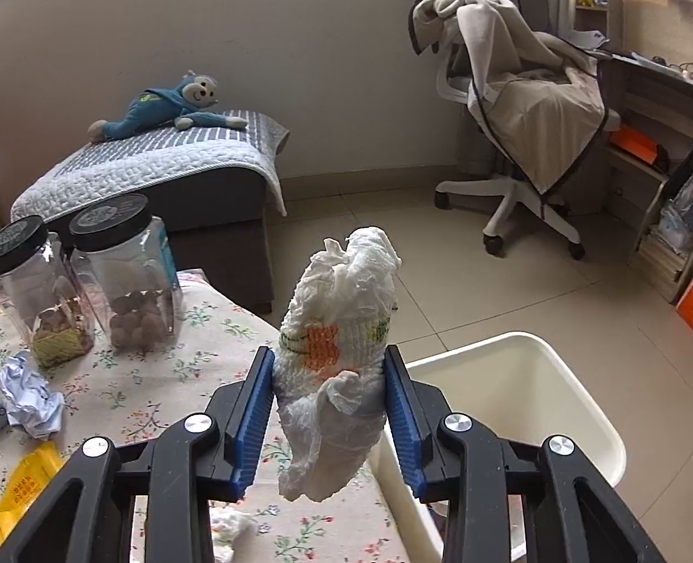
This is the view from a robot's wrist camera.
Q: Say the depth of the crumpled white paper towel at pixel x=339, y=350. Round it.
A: Close to 0.10 m.
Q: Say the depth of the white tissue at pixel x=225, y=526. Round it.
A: Close to 0.19 m.
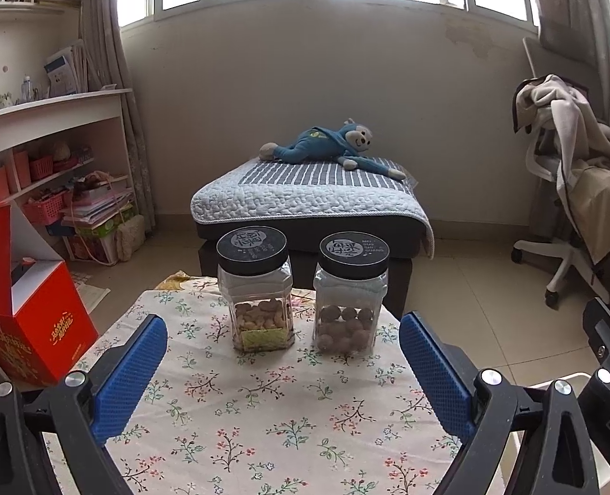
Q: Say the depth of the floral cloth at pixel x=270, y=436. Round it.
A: Close to 0.29 m.
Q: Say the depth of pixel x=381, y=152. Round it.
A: Close to 1.14 m.
